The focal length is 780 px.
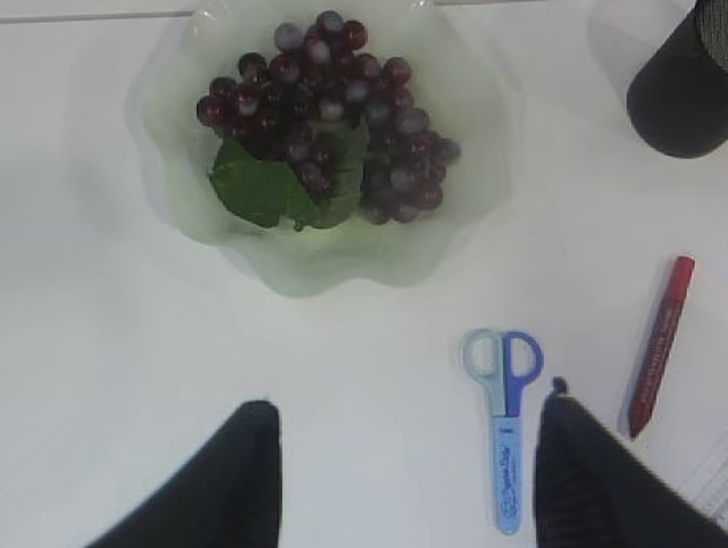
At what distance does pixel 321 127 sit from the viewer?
0.49 metres

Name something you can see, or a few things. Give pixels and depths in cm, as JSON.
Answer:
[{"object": "white table", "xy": [45, 372], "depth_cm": 47.5}]

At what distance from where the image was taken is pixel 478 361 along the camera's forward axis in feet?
1.64

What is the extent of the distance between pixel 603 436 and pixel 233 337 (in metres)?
0.40

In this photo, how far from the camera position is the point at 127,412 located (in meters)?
0.47

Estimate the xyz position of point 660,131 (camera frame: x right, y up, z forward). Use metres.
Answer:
(0.208, 0.100, 0.537)

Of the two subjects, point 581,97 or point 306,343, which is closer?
point 306,343

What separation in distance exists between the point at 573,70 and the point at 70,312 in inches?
15.00

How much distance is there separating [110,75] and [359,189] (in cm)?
18.9

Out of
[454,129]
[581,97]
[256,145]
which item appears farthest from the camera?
[581,97]

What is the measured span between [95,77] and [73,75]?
1.4 cm

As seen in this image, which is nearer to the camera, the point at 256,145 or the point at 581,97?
the point at 256,145

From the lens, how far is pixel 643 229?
1.758ft

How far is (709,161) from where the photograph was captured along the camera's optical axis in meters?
0.56

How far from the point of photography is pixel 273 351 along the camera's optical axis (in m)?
0.49

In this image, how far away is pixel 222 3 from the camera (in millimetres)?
494

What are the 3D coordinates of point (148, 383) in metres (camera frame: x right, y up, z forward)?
(-0.129, -0.066, 0.479)

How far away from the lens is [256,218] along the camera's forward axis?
1.593 ft
